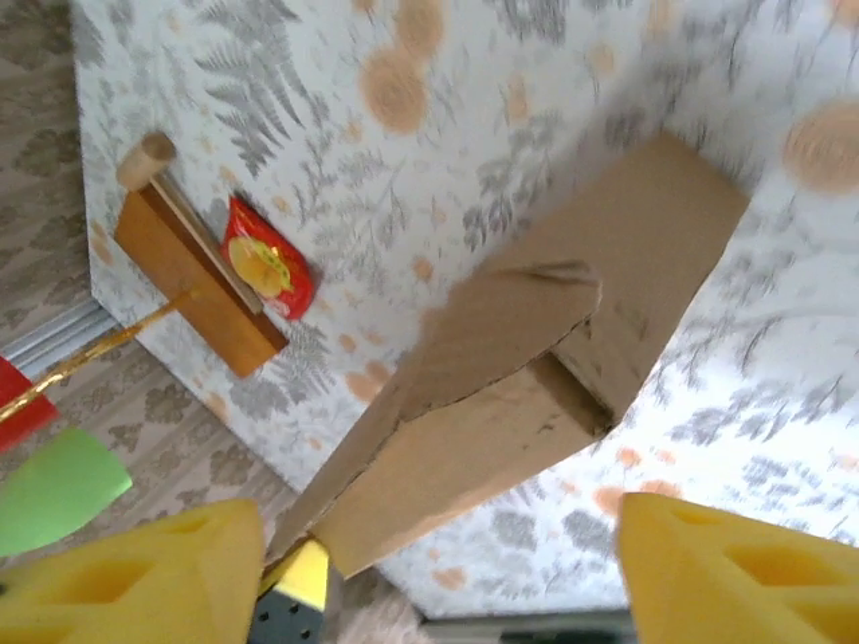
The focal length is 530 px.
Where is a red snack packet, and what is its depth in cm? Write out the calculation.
Pixel: (261, 255)
Opposite edges: (227, 226), (310, 302)
Size in pixels = sqrt((310 - 227)**2 + (302 - 226)**2) = 113 px
Real size ~ 9.6 cm
Distance = focal length * real size / size in pixels = 530 * 9.6 / 113 = 45.0 cm
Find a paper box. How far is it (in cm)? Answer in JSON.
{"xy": [550, 372], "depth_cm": 13.8}
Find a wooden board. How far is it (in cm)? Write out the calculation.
Pixel: (159, 244)
Opposite edges: (125, 203), (264, 361)
Size in pixels = sqrt((264 - 125)**2 + (361 - 203)**2) = 210 px
Real size ~ 20.7 cm
Distance = focal length * real size / size in pixels = 530 * 20.7 / 210 = 52.2 cm
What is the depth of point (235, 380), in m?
0.666
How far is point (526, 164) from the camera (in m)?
0.286
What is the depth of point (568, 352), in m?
0.137
